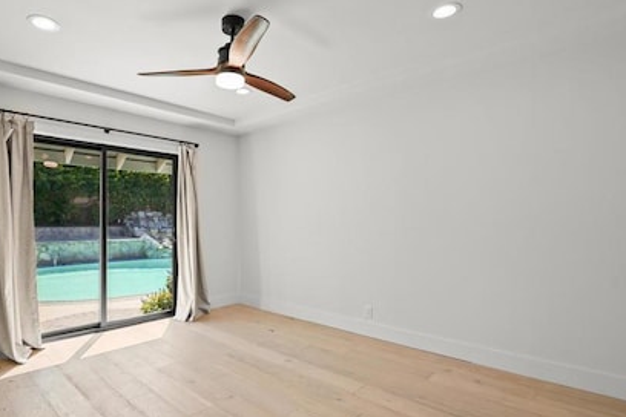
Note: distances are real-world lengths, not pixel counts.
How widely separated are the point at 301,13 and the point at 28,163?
2.65 metres

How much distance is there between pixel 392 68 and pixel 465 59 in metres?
0.55

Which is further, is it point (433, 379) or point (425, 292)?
point (425, 292)

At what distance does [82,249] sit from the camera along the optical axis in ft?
11.1

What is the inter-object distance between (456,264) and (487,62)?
1.66m

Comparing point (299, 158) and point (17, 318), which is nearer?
point (17, 318)

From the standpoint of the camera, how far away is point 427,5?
2407 mm

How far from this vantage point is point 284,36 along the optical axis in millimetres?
2623

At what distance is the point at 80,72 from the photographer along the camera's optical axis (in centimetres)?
289

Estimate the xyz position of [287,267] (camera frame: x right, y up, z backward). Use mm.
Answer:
(-359, -768, -4453)

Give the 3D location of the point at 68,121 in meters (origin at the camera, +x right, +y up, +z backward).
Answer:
(-2.41, 0.85, -3.21)

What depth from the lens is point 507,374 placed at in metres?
2.95

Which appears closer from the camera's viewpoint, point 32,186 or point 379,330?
point 32,186

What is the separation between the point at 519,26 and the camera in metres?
2.73

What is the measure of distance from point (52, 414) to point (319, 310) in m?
2.80

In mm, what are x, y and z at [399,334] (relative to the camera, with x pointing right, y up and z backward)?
(808, -1255, -3547)

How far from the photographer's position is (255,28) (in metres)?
2.07

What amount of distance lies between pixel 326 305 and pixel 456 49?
8.96 feet

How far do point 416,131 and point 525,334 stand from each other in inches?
76.4

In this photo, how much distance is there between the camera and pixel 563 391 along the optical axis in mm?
2704

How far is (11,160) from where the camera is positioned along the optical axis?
276 centimetres
